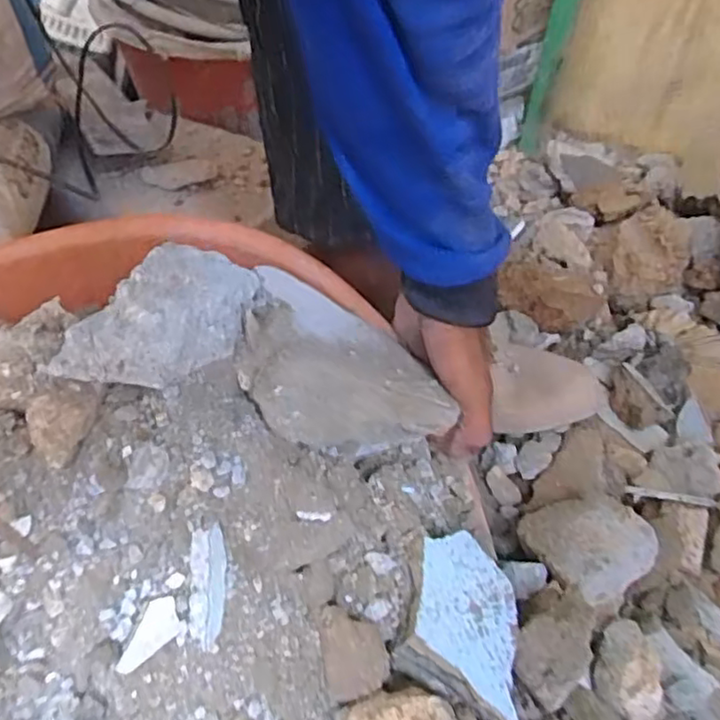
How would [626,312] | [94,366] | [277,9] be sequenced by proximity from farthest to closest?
[626,312]
[277,9]
[94,366]

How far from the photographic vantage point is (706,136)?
92.8 cm

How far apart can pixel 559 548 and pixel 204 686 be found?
0.744 feet

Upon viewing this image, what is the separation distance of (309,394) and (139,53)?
67.2 centimetres

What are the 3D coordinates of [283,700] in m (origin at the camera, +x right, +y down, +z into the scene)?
(-0.039, 0.173, 0.343)

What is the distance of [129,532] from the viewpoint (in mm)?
349

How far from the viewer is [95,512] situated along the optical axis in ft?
1.135

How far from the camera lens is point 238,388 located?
39.2cm

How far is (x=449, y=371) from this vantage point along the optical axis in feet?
1.377

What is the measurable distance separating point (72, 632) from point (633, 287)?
0.577m

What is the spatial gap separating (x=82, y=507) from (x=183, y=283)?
130 mm

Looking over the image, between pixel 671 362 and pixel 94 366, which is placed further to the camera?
pixel 671 362

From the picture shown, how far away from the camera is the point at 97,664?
33.0 cm

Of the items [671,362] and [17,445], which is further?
[671,362]

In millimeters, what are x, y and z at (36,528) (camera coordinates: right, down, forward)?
(-164, 86, 342)

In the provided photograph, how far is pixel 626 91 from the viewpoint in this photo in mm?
978

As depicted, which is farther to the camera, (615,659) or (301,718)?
(615,659)

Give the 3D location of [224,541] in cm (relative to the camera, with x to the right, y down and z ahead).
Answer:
(-7.1, 9.5, 35.4)

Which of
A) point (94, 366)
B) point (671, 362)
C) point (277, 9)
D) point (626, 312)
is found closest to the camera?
point (94, 366)

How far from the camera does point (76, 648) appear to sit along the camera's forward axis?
0.330 metres

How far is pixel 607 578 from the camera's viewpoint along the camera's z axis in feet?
1.358

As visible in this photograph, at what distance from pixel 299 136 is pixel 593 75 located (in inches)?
27.40

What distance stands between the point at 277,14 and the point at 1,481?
317 mm
